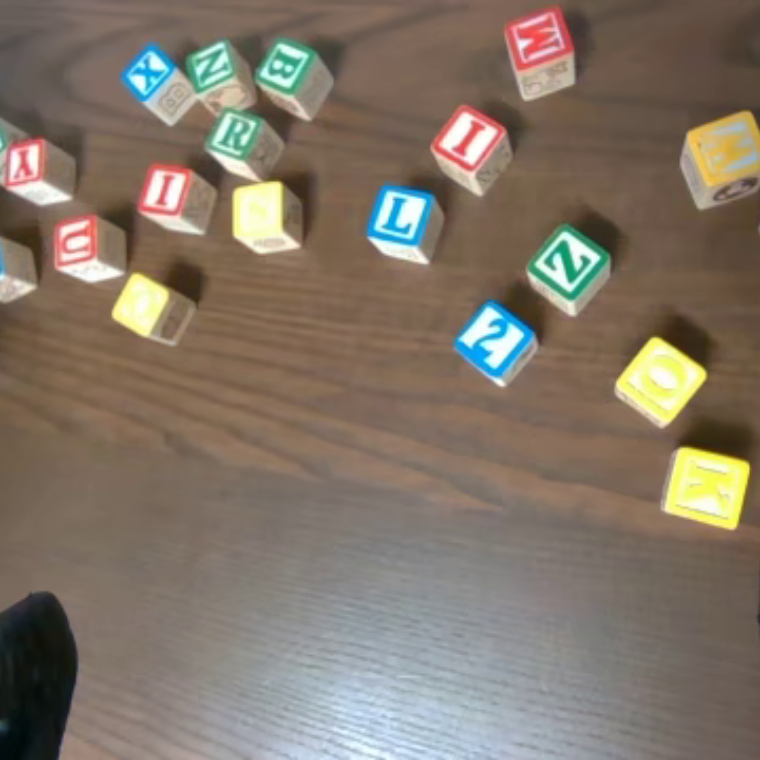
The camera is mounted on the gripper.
> Can the hand, opened 5 cm, get around the blue-framed cube at column 497, row 340? Return a boolean.
true
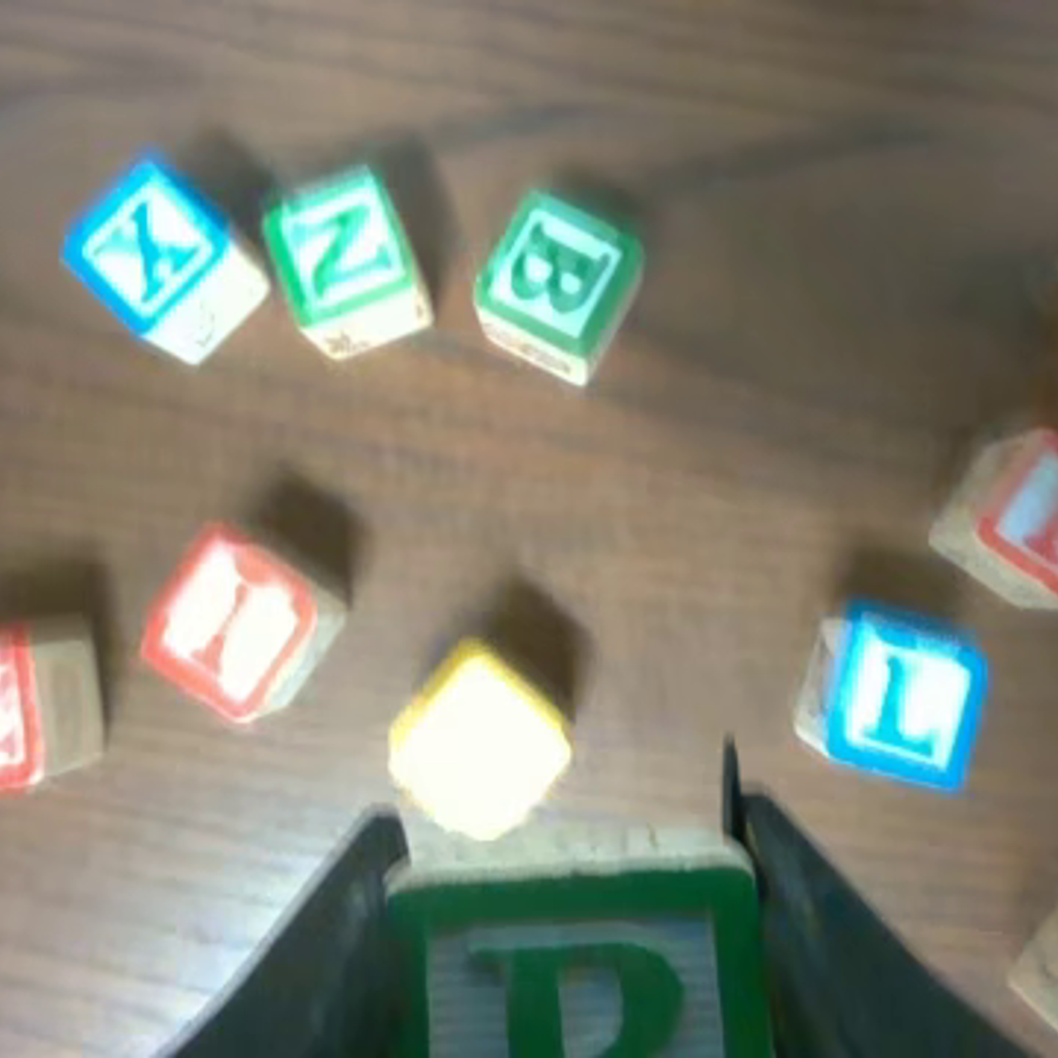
> Can the hand, opened 5.6 cm, get around the yellow-topped cube at column 477, row 736? Return a boolean.
true
